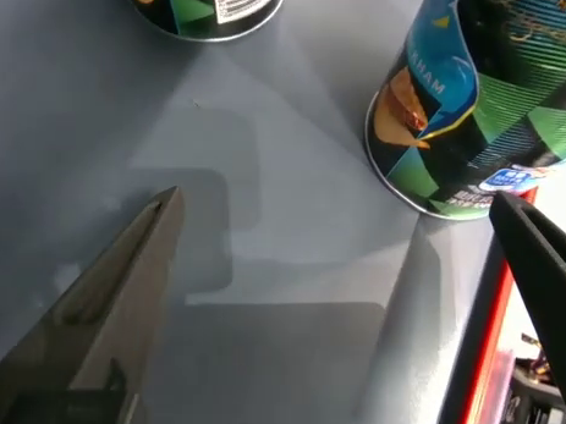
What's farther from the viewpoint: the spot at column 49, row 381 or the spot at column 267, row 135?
spot at column 267, row 135
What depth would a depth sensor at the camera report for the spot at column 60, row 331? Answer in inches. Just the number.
3.3
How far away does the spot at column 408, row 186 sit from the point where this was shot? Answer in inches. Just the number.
6.0
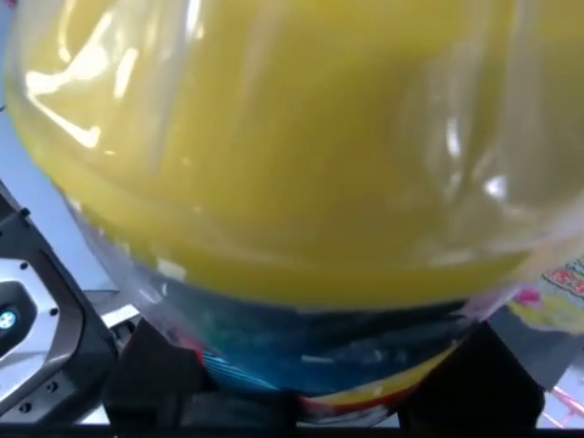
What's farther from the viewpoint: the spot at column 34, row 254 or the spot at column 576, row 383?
spot at column 576, row 383
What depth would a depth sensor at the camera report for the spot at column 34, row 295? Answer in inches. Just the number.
15.3
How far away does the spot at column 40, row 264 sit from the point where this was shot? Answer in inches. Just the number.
15.9
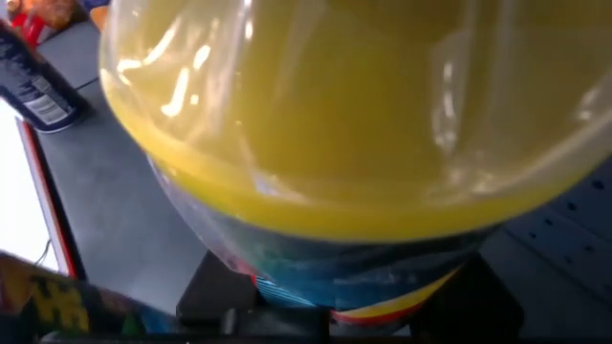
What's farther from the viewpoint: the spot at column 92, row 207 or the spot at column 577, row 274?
spot at column 92, row 207
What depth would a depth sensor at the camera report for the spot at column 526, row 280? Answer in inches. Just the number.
8.6
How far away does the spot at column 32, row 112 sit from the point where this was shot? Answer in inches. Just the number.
13.9
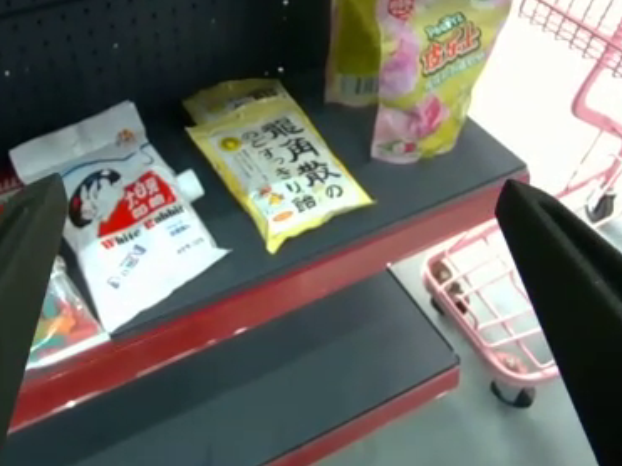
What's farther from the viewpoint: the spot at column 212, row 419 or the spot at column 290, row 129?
spot at column 212, row 419
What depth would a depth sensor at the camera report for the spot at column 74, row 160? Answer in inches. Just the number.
21.4
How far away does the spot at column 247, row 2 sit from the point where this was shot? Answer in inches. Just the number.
25.5
